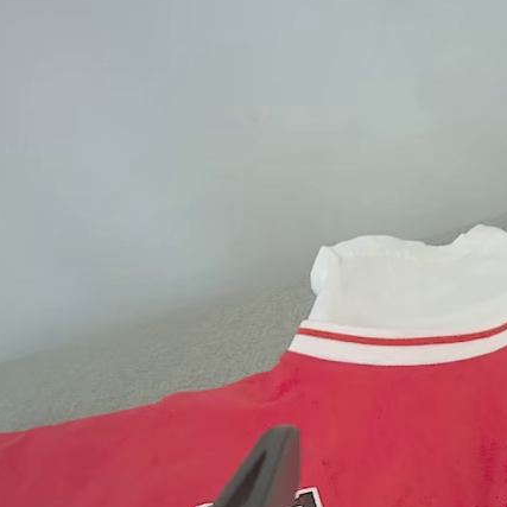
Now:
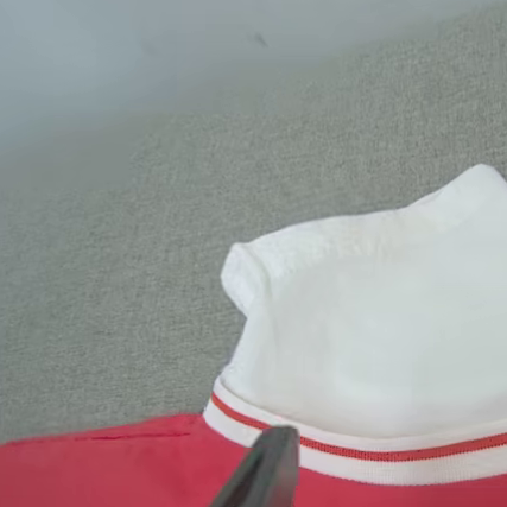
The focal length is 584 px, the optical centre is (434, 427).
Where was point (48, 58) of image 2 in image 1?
[163, 258]
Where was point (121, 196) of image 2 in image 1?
[218, 347]
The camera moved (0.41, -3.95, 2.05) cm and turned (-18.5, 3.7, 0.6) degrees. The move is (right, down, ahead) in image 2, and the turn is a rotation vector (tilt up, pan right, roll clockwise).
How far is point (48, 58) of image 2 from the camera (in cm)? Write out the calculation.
Match in image 1: (163, 258)
Lens distortion: too large to triangulate
Estimated depth ~ 44.9 cm
